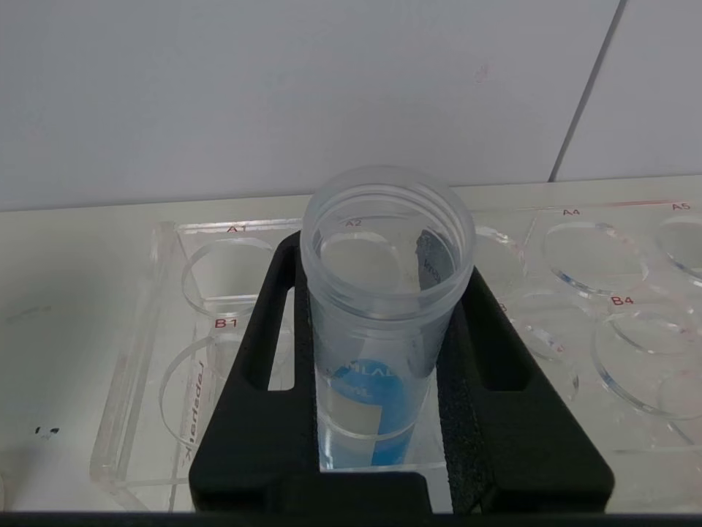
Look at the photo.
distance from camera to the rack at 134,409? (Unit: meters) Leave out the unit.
0.199
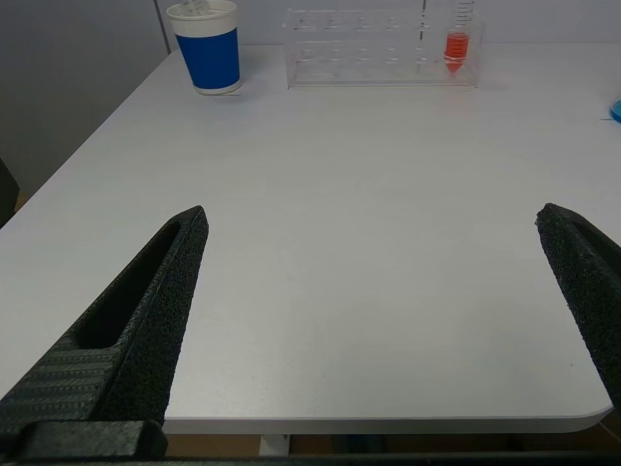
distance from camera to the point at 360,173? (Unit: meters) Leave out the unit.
0.377
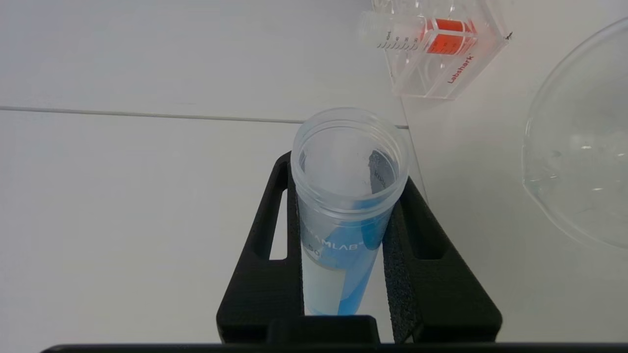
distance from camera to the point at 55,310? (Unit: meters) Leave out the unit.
0.288
